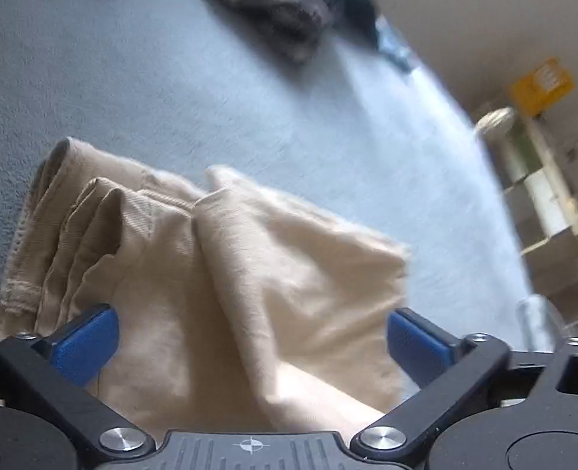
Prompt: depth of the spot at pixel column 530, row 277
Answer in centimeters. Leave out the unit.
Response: 156.4

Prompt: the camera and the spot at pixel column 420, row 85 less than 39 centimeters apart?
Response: No.

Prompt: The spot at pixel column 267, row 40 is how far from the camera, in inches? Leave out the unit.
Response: 16.7

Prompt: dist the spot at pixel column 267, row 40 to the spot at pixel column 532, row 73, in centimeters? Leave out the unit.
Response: 173.3

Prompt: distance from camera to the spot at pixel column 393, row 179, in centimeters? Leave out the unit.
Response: 50.9

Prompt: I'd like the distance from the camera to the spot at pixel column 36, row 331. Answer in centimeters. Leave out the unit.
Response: 13.7

